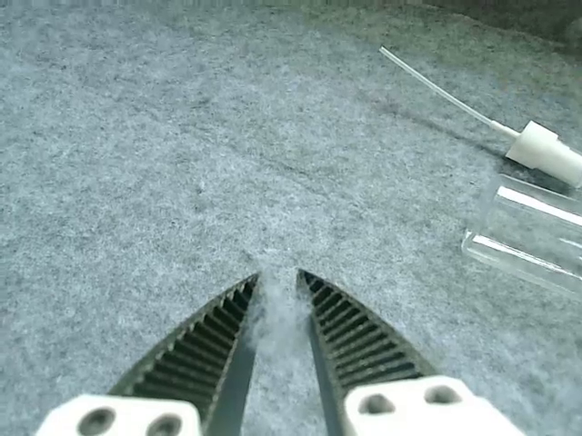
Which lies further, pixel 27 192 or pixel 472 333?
pixel 27 192

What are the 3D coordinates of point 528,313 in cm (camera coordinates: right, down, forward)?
(11.0, 4.5, 19.1)

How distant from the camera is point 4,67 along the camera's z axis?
0.985 ft

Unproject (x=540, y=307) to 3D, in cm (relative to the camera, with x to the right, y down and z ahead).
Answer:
(11.7, 4.2, 19.2)

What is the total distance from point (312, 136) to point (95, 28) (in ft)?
0.676

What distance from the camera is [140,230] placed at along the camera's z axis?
0.221 meters

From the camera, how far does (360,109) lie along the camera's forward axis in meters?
0.268

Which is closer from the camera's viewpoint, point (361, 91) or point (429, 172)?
point (429, 172)

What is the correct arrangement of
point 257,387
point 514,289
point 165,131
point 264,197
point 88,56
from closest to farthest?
point 257,387, point 514,289, point 264,197, point 165,131, point 88,56

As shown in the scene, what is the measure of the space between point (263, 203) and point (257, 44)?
5.73 inches

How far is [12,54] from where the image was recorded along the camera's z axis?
1.014ft

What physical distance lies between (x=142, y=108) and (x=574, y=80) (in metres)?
0.293

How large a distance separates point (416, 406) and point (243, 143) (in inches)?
7.99

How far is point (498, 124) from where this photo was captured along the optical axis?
24.5 cm

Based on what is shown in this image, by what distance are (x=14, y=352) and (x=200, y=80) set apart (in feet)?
0.648

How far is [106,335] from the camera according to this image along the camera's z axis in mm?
190

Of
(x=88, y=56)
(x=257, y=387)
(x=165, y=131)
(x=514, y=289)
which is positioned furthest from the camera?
(x=88, y=56)

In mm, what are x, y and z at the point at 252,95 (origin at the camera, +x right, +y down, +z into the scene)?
(-26, -82, 278)

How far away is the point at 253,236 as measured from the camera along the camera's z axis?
217 mm

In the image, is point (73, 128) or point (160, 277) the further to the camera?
point (73, 128)

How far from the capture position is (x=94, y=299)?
0.655 ft

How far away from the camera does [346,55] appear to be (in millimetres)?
300

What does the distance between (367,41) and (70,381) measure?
28.5 centimetres
